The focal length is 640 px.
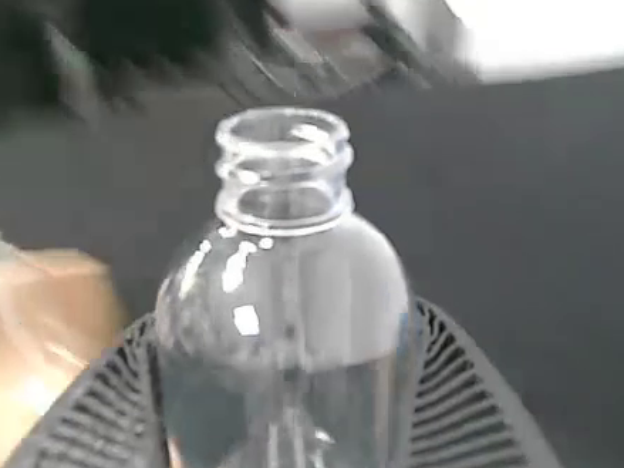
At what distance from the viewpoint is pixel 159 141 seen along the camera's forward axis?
0.46m

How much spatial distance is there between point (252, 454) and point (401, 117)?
1.207ft

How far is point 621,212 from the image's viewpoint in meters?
0.37

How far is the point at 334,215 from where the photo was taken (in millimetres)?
103

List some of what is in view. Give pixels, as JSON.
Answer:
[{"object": "uncapped clear bottle", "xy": [282, 283]}]

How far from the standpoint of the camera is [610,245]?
0.36 metres

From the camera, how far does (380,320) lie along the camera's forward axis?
0.344 ft

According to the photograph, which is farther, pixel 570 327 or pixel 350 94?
pixel 350 94

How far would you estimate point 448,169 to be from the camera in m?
0.41

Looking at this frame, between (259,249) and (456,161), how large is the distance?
332 mm

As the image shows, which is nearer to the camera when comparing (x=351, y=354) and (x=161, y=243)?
(x=351, y=354)

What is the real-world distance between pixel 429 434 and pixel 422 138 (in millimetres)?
354

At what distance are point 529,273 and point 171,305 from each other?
0.927 feet

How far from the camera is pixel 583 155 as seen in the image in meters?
0.41

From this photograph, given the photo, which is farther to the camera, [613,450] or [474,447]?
[613,450]

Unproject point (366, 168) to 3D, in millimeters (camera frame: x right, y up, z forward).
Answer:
(35, 43, 417)

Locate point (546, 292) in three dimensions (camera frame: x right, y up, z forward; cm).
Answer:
(12.3, -3.1, 34.3)

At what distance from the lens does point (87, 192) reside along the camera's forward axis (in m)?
0.43
